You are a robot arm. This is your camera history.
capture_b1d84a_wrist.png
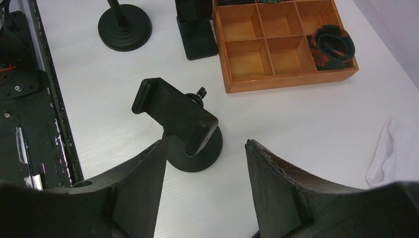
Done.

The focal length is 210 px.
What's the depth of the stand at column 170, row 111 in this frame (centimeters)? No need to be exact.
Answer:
19 cm
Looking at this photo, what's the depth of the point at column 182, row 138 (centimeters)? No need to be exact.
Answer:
19 cm
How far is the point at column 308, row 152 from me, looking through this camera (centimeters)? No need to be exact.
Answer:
41 cm
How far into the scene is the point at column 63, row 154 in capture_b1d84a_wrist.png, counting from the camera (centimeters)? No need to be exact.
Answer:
39 cm
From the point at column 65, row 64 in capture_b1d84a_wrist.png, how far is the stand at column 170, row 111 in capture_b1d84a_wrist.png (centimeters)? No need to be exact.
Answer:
38 cm
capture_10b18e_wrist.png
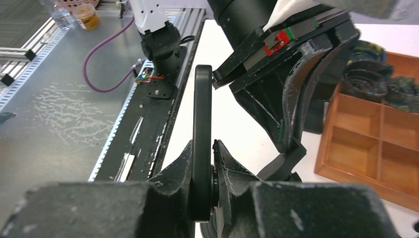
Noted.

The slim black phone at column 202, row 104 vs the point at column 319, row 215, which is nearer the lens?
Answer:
the point at column 319, row 215
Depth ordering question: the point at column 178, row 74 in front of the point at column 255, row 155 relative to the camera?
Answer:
no
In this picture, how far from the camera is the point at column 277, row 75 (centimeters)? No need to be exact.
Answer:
16 cm
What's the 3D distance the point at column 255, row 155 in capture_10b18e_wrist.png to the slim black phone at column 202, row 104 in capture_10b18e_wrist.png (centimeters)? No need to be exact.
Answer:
38 cm
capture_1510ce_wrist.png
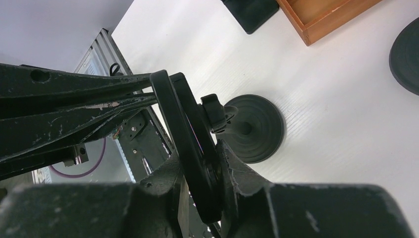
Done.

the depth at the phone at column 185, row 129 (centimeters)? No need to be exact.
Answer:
9 cm
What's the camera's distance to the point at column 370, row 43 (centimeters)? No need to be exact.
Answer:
29 cm
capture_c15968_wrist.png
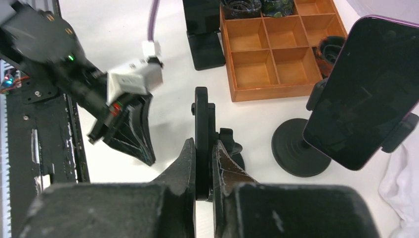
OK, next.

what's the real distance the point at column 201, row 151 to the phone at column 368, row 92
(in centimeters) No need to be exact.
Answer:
17 cm
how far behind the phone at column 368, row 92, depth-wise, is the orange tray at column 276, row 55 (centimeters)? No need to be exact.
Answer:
26 cm
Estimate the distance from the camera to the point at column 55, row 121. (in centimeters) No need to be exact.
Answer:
43 cm
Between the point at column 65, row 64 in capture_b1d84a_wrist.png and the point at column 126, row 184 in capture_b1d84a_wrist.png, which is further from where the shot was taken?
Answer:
the point at column 65, row 64 in capture_b1d84a_wrist.png
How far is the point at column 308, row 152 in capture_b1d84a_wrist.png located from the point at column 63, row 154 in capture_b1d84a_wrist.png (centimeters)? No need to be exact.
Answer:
46 cm
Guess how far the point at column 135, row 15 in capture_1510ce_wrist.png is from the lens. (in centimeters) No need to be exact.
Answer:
60 cm
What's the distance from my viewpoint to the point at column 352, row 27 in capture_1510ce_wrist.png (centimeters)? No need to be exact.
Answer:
30 cm
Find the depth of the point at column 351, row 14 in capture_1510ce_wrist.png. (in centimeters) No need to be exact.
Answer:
30 cm
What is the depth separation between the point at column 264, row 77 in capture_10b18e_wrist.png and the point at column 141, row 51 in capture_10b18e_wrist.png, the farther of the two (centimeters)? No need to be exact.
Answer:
48 cm
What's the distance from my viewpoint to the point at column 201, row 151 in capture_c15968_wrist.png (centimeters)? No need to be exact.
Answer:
12 cm
